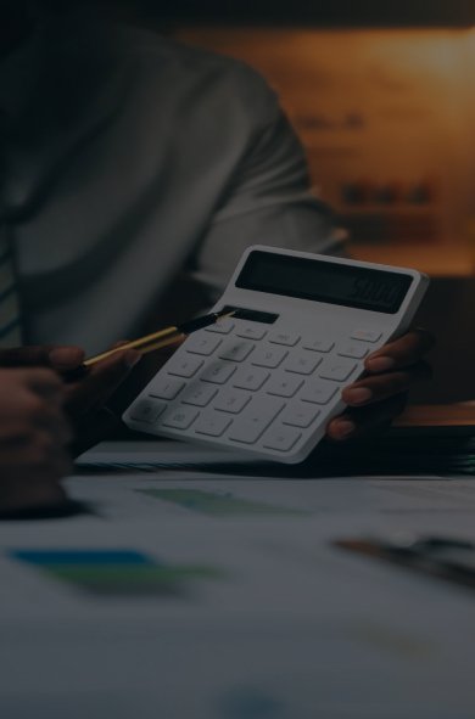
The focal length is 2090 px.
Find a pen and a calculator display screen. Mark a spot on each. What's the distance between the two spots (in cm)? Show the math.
Pen: pixel (162, 337), depth ~ 127.2 cm
Calculator display screen: pixel (324, 281), depth ~ 130.9 cm
Gap in the image plane ~ 10.6 cm
Depth gap = 130.9 - 127.2 = 3.7 cm
Total distance = sqrt(gap in the image plane**2 + depth gap**2) = sqrt(10.6**2 + 3.7**2) = 11.2 cm
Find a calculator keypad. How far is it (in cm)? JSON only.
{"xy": [251, 385], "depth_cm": 127.4}
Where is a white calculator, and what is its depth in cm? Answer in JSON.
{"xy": [279, 353], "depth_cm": 128.6}
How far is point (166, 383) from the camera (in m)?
1.303
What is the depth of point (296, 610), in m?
0.876
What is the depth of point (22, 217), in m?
1.912
